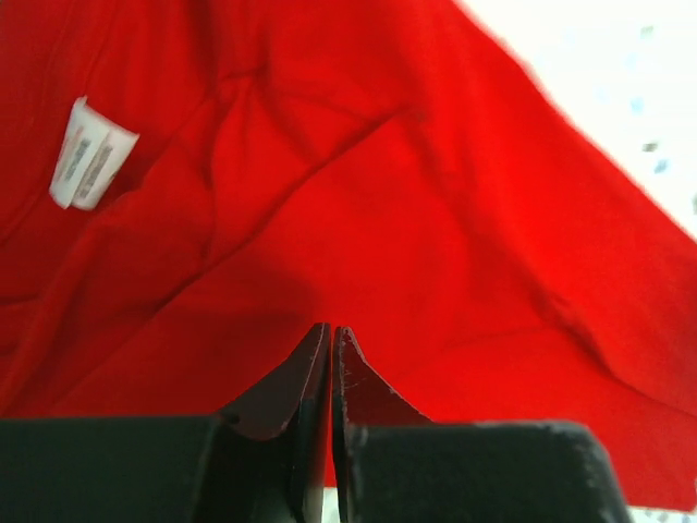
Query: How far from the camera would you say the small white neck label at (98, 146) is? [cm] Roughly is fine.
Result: About 11 centimeters.
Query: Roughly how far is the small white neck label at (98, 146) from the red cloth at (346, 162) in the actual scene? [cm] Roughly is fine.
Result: About 8 centimeters.
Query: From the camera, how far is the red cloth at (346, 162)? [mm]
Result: About 165 millimeters.
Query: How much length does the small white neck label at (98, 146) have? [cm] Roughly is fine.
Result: About 3 centimeters.
